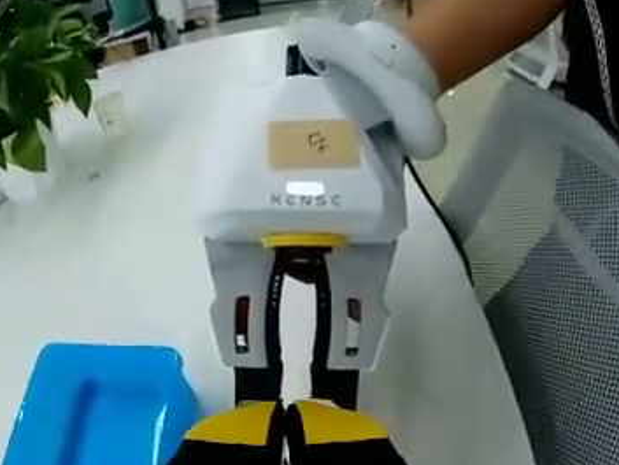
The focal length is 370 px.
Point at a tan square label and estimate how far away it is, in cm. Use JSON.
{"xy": [300, 144], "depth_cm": 10.0}
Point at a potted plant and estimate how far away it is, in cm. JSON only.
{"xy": [27, 65], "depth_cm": 39.4}
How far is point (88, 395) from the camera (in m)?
0.25
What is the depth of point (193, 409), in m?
0.24
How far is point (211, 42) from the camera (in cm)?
138.9
